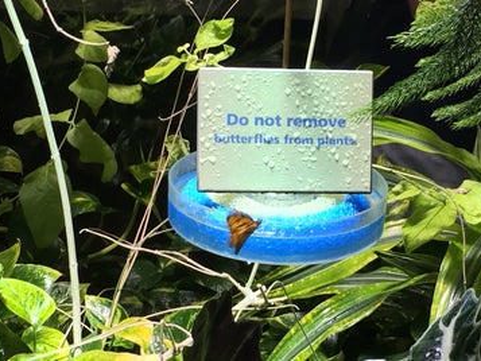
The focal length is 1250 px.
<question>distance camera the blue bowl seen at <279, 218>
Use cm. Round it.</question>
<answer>101 cm</answer>
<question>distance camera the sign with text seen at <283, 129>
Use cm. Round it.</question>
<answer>102 cm</answer>
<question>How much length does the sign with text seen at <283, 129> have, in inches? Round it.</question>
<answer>6 in</answer>
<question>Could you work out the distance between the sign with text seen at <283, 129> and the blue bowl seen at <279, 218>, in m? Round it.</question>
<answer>0.07 m</answer>
